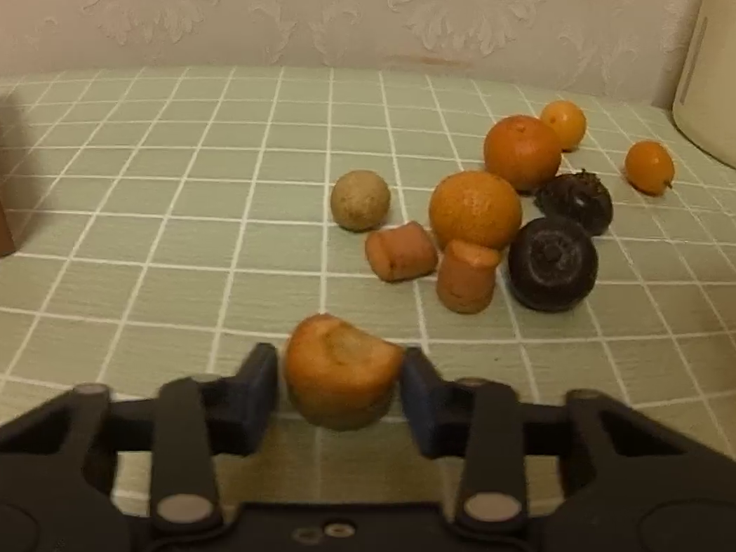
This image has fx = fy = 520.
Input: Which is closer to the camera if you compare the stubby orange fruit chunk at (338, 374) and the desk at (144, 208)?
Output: The stubby orange fruit chunk, it seems.
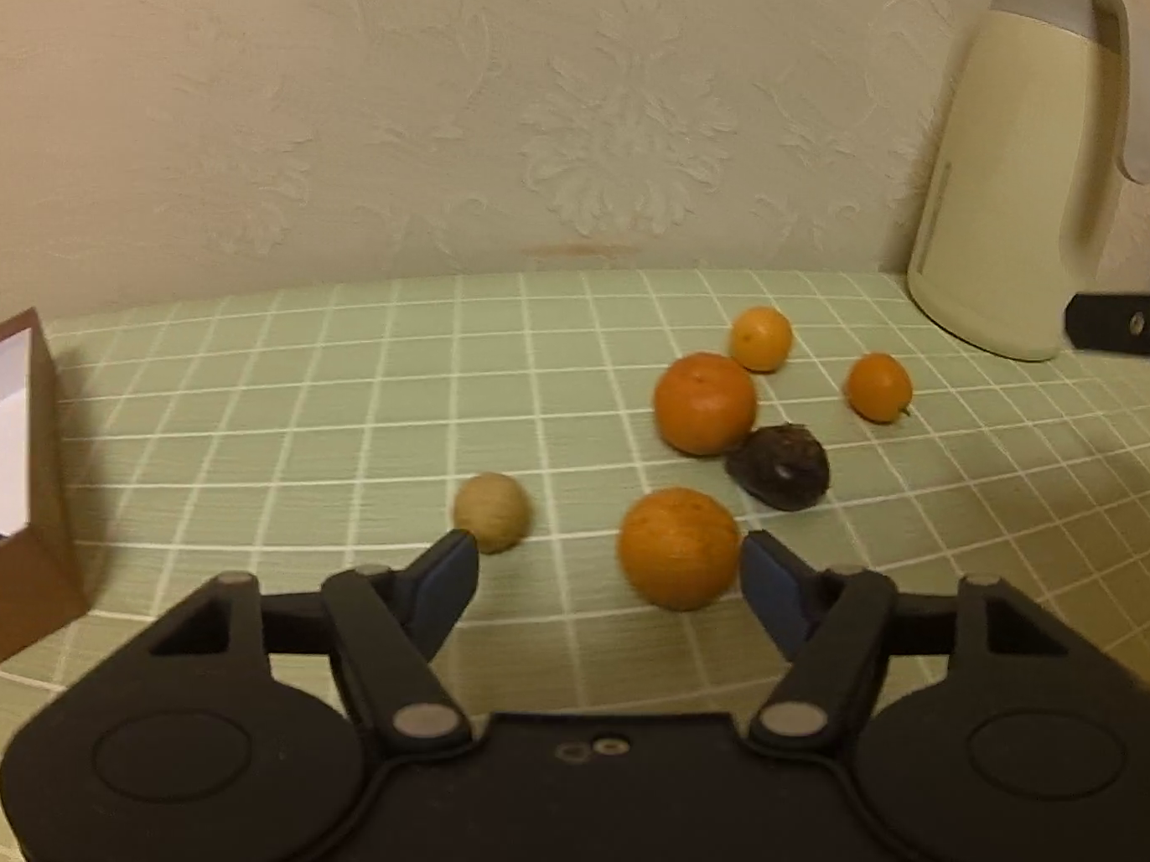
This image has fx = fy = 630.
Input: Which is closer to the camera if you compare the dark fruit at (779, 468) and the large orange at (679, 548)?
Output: The large orange, it seems.
